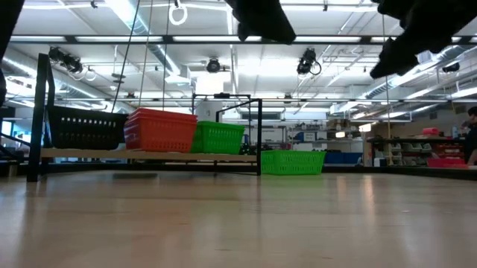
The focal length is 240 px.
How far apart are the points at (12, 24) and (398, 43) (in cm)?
58.5
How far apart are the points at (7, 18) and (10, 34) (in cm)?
2.4
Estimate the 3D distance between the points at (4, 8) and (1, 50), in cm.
6.4
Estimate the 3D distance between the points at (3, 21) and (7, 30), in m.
0.013
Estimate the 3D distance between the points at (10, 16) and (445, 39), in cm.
62.9
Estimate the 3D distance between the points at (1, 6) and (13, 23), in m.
0.029
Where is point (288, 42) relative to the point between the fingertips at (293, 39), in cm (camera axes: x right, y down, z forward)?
-0.6, 0.1, 0.6
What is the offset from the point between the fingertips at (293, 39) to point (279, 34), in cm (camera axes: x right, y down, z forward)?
-2.4, -0.5, -0.8
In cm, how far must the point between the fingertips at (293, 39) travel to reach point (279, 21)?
3.7
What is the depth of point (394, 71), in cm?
35.6
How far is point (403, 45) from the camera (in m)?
0.308
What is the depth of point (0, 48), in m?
0.392
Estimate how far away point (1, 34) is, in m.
0.388
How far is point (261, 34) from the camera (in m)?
0.397
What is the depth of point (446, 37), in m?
0.288
